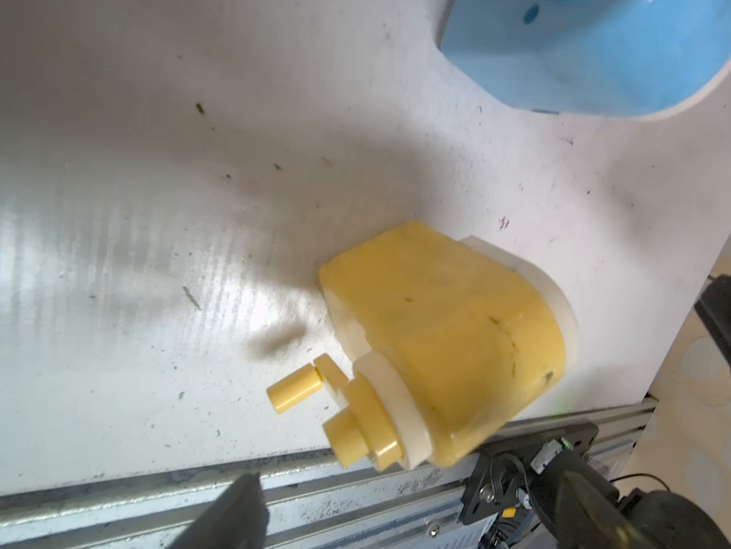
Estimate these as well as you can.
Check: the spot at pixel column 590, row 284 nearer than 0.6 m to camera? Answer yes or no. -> yes
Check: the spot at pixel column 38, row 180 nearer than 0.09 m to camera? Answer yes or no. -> no
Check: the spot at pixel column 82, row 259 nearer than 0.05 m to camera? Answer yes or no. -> no
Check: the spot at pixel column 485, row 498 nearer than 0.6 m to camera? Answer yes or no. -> yes
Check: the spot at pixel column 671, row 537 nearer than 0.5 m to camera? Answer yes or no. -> yes
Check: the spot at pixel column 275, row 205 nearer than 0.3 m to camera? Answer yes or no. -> yes
